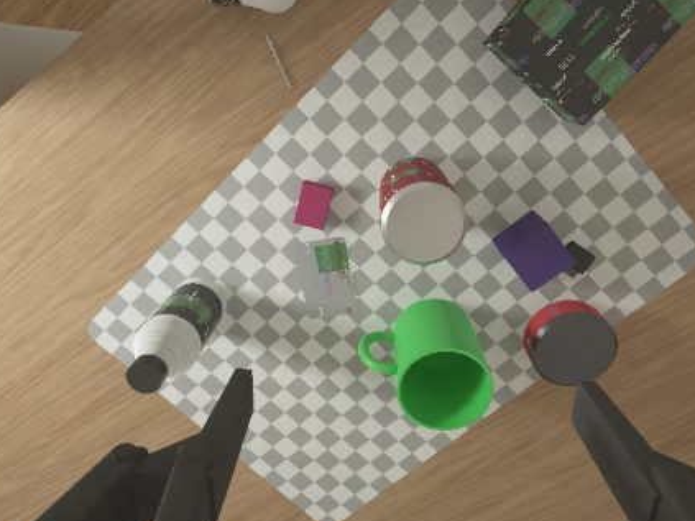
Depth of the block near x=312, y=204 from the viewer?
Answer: 50.7 cm
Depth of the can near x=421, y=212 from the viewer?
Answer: 39.6 cm
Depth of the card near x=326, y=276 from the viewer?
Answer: 54.8 cm
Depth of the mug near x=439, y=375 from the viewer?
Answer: 56.4 cm
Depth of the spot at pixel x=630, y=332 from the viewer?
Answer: 55.5 cm
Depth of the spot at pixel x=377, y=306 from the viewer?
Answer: 55.8 cm
